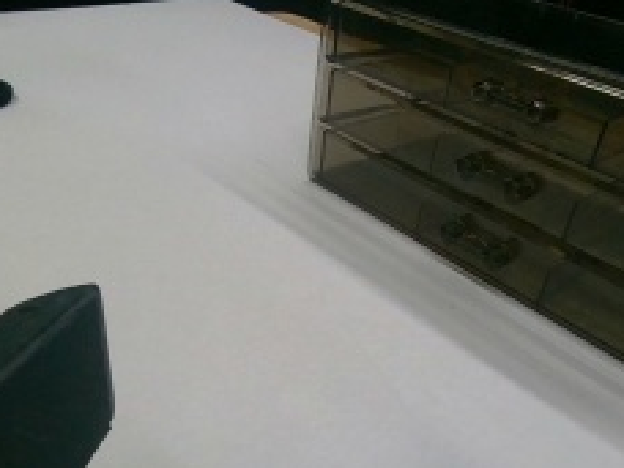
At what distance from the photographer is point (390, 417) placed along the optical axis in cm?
20.2

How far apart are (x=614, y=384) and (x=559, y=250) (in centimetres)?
5.8

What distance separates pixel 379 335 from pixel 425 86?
11.6 cm

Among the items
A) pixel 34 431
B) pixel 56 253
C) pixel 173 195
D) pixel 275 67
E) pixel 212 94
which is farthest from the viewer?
pixel 275 67

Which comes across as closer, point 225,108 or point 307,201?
point 307,201

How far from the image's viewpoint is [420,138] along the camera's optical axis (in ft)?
0.93

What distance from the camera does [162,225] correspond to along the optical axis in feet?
0.97

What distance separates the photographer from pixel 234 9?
0.72 meters

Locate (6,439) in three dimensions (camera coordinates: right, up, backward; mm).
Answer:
(-33, -22, -65)

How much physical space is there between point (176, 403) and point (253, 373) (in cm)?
2.9

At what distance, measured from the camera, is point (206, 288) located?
25.6cm

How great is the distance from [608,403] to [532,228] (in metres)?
0.08

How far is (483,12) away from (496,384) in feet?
0.84

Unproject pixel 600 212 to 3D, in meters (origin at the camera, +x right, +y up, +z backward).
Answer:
(0.113, 0.008, -0.226)

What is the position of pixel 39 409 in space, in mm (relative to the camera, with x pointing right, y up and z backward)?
(-32, -21, -71)

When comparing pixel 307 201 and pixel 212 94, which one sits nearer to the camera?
pixel 307 201

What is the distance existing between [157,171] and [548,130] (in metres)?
0.21

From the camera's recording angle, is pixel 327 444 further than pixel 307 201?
No

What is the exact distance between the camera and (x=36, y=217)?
29.2 centimetres

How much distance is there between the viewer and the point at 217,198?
0.32 metres

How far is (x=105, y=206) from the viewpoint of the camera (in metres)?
0.31

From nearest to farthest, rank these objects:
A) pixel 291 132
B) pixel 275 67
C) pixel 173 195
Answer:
pixel 173 195 < pixel 291 132 < pixel 275 67

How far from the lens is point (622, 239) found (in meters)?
0.22
